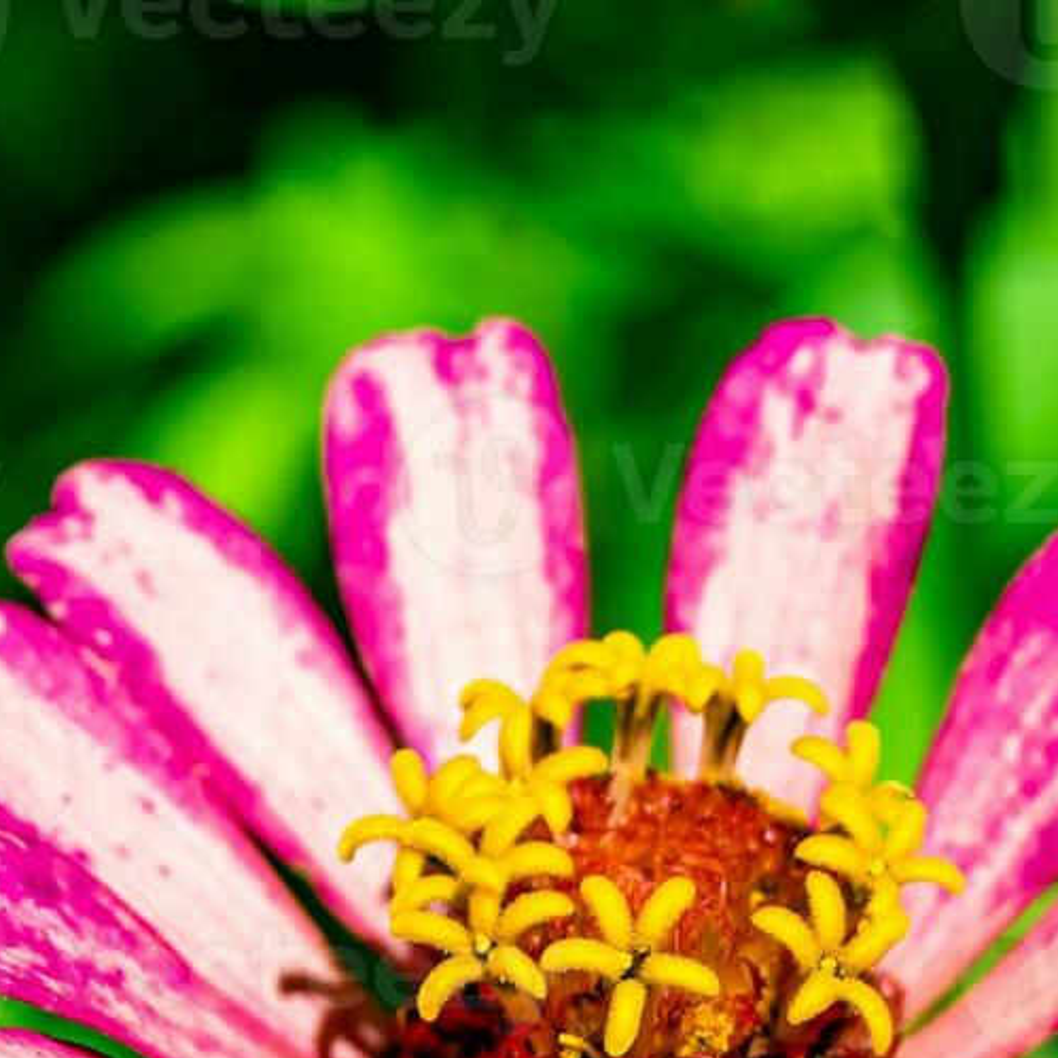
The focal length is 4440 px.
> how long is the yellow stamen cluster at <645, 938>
around 0.025 m
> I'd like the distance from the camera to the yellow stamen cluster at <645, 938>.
around 0.173 m
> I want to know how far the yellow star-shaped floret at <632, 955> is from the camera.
around 0.175 m
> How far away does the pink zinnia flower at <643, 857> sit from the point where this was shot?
around 0.181 m
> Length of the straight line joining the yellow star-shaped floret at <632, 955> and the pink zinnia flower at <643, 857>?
around 0.008 m
